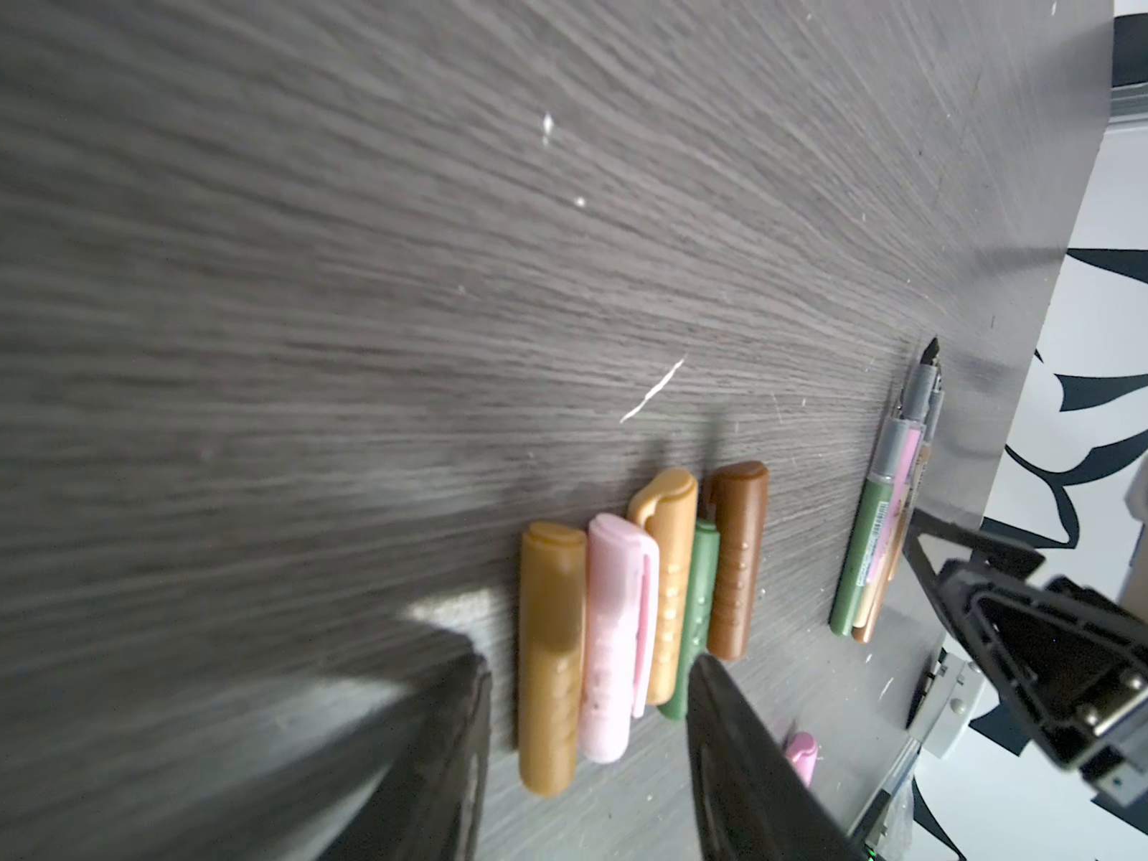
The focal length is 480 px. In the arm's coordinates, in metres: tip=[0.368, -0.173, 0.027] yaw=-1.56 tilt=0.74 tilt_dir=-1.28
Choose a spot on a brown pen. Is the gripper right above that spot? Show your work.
Brown pen: at (550, 545)
Spot straight below the gripper: (563, 672)
Error right in the picture ≈ -0.002 m
Error up in the picture ≈ 0.027 m
Picture right, in the arm's axes = (cos(yaw), sin(yaw)) = (cos(-1.56), sin(-1.56)) = (0.011, -1.000)
Picture up, in the arm's axes = (-sin(yaw), cos(yaw)) = (1.000, 0.011)
Move = error right * picture right + error up * picture up = -0.002 * (0.011, -1.000) + 0.027 * (1.000, 0.011) = (0.027, 0.002) m
Target = tip + move = (0.368, -0.173) + (0.027, 0.002) = (0.395, -0.171) m
Length of the move = sqrt(0.027^2 + 0.002^2) = 0.027 m
Lined up (within 0.02 m)? 0.027 >= 0.02, so no
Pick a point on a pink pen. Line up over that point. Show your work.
Pink pen: at (622, 548)
Spot straight below the gripper: (563, 672)
Error right in the picture ≈ 0.016 m
Error up in the picture ≈ 0.020 m
Picture right, in the arm's axes = (cos(yaw), sin(yaw)) = (cos(-1.56), sin(-1.56)) = (0.011, -1.000)
Picture up, in the arm's axes = (-sin(yaw), cos(yaw)) = (1.000, 0.011)
Move = error right * picture right + error up * picture up = 0.016 * (0.011, -1.000) + 0.020 * (1.000, 0.011) = (0.020, -0.016) m
Target = tip + move = (0.368, -0.173) + (0.020, -0.016) = (0.388, -0.189) m
Length of the move = sqrt(0.020^2 + (-0.016)^2) = 0.026 m
Lined up before the move (within 0.02 m)? 0.026 >= 0.02, so no
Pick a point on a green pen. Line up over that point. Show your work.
Green pen: at (704, 539)
Spot straight below the gripper: (563, 672)
Error right in the picture ≈ 0.045 m
Error up in the picture ≈ 0.012 m
Picture right, in the arm's axes = (cos(yaw), sin(yaw)) = (cos(-1.56), sin(-1.56)) = (0.011, -1.000)
Picture up, in the arm's axes = (-sin(yaw), cos(yaw)) = (1.000, 0.011)
Move = error right * picture right + error up * picture up = 0.045 * (0.011, -1.000) + 0.012 * (1.000, 0.011) = (0.012, -0.045) m
Target = tip + move = (0.368, -0.173) + (0.012, -0.045) = (0.380, -0.218) m
Length of the move = sqrt(0.012^2 + (-0.045)^2) = 0.047 m
Lined up before the move (within 0.02 m)? 0.047 >= 0.02, so no
